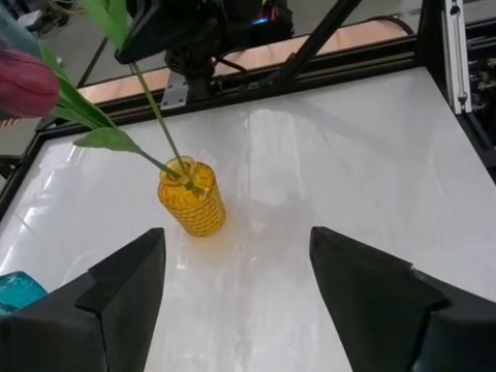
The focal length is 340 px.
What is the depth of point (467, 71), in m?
0.44
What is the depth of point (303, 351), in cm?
32.2
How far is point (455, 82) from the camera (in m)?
0.45
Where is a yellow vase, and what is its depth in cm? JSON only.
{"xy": [194, 203], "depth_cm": 38.7}
